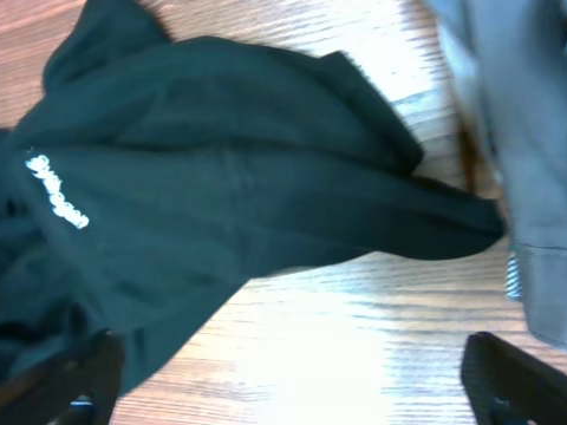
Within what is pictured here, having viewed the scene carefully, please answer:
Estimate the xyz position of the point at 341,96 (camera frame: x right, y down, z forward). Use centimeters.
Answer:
(3.5, -7.0, 22.9)

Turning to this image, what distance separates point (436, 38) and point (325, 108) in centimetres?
7.2

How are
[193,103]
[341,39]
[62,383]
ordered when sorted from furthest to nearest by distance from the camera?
[193,103] > [341,39] > [62,383]

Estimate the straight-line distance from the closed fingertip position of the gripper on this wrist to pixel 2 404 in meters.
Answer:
0.058

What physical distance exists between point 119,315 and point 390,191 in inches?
8.50

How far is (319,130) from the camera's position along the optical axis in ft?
0.769

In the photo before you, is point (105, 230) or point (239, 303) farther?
point (239, 303)

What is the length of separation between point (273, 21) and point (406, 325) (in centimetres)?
21.1

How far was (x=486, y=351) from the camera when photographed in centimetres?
8.3

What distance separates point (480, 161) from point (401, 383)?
0.157 metres

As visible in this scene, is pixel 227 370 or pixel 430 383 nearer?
pixel 430 383

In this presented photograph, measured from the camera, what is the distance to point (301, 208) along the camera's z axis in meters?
0.230

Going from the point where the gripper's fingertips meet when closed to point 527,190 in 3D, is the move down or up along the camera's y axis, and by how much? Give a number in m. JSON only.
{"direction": "up", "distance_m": 0.043}

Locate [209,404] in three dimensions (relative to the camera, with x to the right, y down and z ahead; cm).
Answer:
(-5.9, 15.5, 31.0)

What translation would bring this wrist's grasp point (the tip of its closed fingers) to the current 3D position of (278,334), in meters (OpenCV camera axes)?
(-0.006, 0.055, 0.184)

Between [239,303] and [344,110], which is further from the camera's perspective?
[239,303]

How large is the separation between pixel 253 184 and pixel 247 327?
0.116 m

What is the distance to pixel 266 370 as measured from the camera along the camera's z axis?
0.289 m

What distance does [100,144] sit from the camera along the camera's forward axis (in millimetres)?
245

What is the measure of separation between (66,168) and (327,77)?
0.560 ft

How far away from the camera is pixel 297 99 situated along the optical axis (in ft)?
0.772

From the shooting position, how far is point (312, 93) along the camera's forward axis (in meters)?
0.231

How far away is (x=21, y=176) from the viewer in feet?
0.816

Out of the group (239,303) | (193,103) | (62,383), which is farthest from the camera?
(239,303)

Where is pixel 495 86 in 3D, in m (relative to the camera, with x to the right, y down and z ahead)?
(0.078, -0.046, 0.138)

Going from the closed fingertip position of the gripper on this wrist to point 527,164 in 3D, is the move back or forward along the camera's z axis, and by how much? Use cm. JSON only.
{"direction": "forward", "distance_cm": 4.3}

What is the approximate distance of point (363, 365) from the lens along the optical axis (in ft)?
0.872
